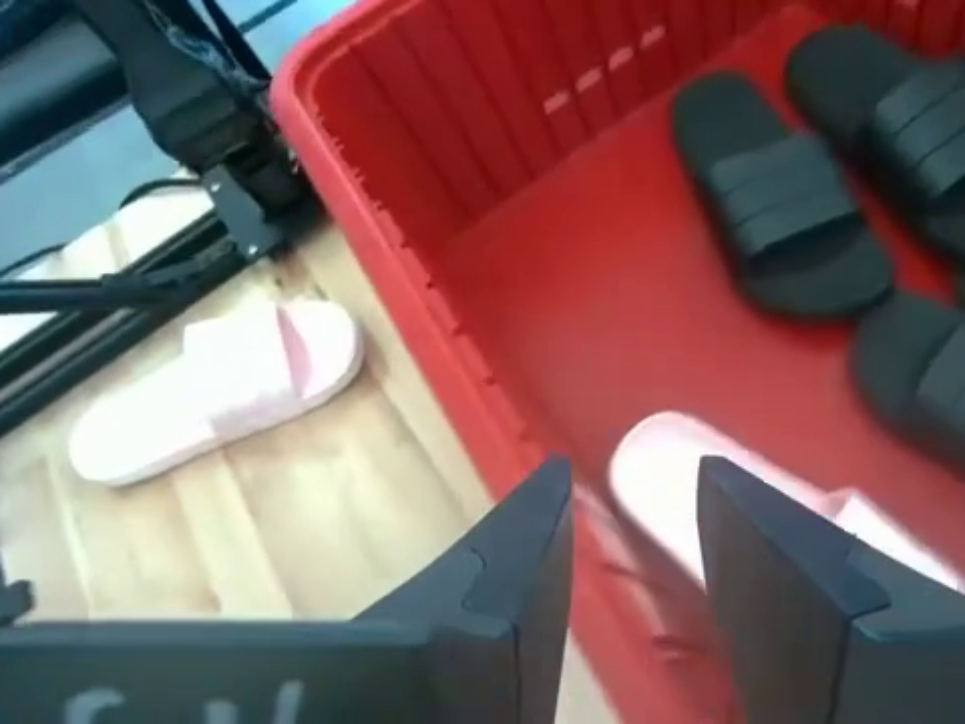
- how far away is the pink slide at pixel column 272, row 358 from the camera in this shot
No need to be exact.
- 50 cm
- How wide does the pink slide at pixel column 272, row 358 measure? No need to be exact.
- 9 cm
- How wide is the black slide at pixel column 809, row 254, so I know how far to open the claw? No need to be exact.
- 9 cm
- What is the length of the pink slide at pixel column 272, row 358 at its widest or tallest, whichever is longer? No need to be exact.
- 25 cm
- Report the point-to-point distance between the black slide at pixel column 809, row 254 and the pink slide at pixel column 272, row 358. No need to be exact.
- 40 cm
